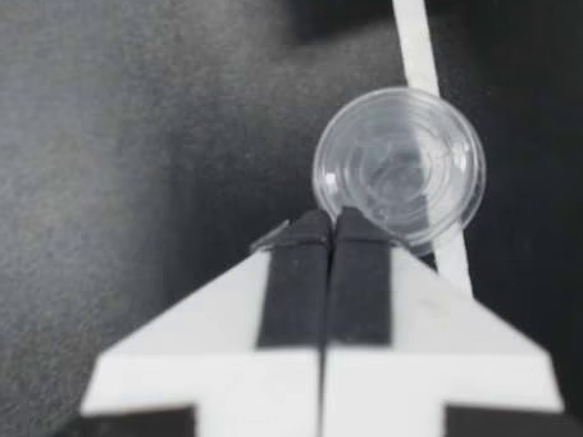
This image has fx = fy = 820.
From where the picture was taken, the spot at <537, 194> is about 23.6cm away.
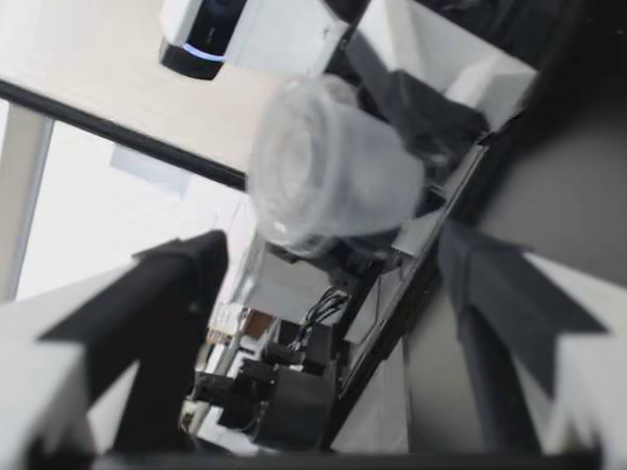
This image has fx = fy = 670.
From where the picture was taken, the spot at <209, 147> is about 124.7cm away.
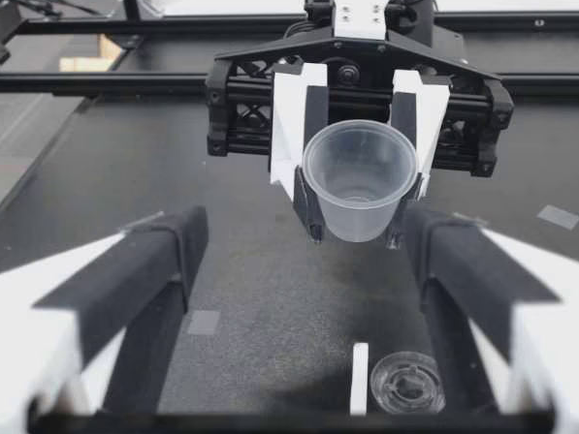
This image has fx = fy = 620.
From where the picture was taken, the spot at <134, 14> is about 83.9cm away.
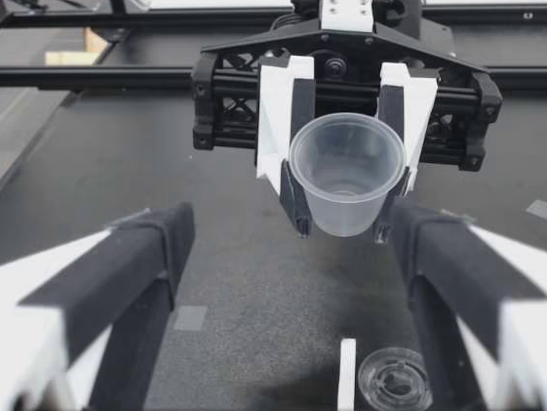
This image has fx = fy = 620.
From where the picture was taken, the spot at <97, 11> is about 86.3cm away.
